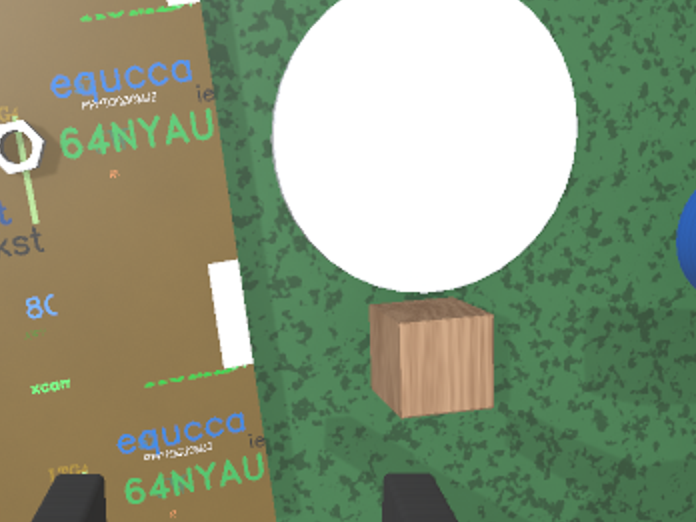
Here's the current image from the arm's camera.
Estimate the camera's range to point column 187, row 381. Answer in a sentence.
The camera is 19.7 centimetres from point column 187, row 381.
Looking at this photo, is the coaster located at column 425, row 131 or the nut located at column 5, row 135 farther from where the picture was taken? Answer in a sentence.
The coaster is further away.
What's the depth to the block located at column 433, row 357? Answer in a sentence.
The block located at column 433, row 357 sits about 20.5 centimetres away.
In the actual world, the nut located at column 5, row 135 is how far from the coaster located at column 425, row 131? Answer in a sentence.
That's roughly 12.7 centimetres.
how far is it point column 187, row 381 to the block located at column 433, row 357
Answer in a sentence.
My estimate is 7.4 centimetres.
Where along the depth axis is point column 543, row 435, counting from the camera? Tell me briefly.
25.5 centimetres.
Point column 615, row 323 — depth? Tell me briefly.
Estimated at 25.7 centimetres.
